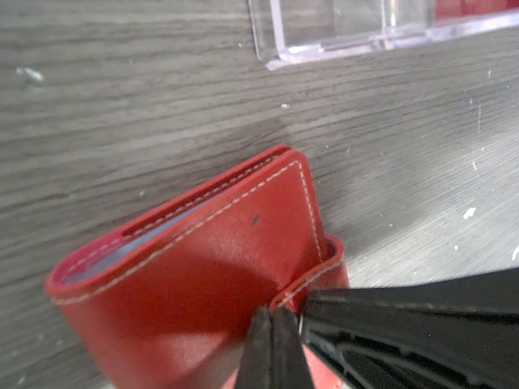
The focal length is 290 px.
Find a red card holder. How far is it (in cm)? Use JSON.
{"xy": [158, 293], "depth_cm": 7.3}
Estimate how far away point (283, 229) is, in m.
0.092
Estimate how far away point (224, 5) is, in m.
0.084
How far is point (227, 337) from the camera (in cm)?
8.6
